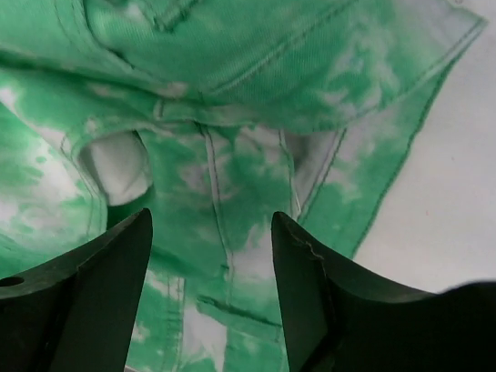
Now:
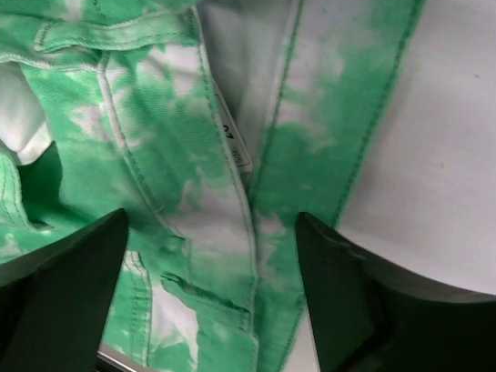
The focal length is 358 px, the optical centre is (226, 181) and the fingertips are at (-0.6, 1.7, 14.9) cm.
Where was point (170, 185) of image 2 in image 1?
[241, 228]
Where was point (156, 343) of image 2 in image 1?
[185, 359]
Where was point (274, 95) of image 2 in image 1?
[327, 163]
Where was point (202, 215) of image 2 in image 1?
[258, 250]
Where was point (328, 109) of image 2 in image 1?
[360, 174]
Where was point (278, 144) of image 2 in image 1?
[322, 196]
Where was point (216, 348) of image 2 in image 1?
[243, 359]
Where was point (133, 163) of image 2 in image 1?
[220, 211]
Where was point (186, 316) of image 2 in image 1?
[216, 333]
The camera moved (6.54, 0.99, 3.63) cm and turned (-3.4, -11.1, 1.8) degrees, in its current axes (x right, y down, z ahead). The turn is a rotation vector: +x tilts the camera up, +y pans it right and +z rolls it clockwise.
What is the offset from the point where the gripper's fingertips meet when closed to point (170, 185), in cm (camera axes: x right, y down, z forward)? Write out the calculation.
Same point in image 1: (241, 228)
Lens distortion: small
Corrected for the turn = (241, 228) rotated by (3.4, 11.1, -1.8) degrees = (313, 206)
Disparity in x = 313 - 170 = 143 px
Pixels from centre = 313 - 226 = 87 px
Depth = (focal length * move right - pixels from centre * move ahead) / disparity = (358 * 6.54 - 87 * 3.63) / 143 = (2341.32 - 315.81) / 143 = 2025.51 / 143 = 14.2 cm
Right of the camera = (x - centre x) * depth / focal length = (170 - 226) * 14.2 / 358 = -2.2 cm
Down from the camera = (y - centre y) * depth / focal length = (185 - 181) * 14.2 / 358 = 0.2 cm
From the fingertips = (right, down, depth) - fingertips = (-2.2, 0.2, 14.2) - (-0.6, 1.7, 14.9) = (-1.6, -1.5, -0.7) cm
Between the fingers? maybe
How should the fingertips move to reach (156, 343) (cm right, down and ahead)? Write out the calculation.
Same point in image 1: (185, 359)
Lens distortion: small
Corrected for the turn = (185, 359) rotated by (3.4, 11.1, -1.8) degrees = (260, 333)
Disparity in x = 260 - 156 = 104 px
Pixels from centre = 260 - 226 = 34 px
Depth = (focal length * move right - pixels from centre * move ahead) / disparity = (358 * 6.54 - 34 * 3.63) / 104 = (2341.32 - 123.42) / 104 = 2217.9 / 104 = 21.3 cm
Right of the camera ~ -4.1 cm
Down from the camera ~ 9.8 cm
From the fingertips = (right, down, depth) - fingertips = (-4.1, 9.8, 21.3) - (-0.6, 1.7, 14.9) = (-3.5, 8.1, 6.4) cm
Between the fingers? no
